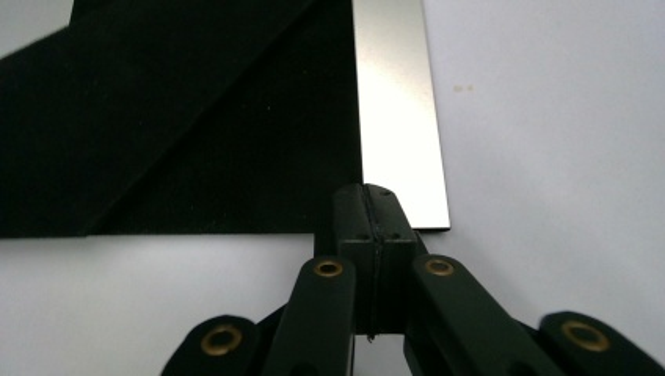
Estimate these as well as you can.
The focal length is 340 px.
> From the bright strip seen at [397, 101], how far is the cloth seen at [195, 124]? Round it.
7 cm
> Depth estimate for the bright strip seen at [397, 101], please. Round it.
13 cm
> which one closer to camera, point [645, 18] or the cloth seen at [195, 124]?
The cloth seen at [195, 124]
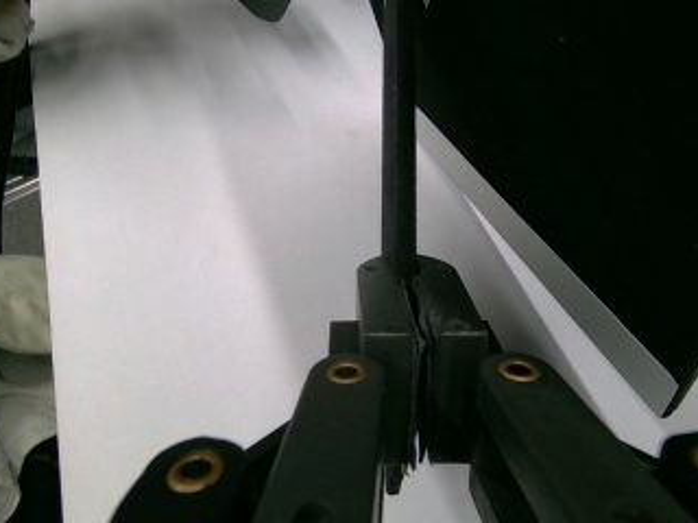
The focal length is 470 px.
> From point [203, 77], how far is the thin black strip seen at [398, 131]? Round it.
22 cm
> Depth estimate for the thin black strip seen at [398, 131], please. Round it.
10 cm
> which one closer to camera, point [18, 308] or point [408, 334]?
Point [408, 334]
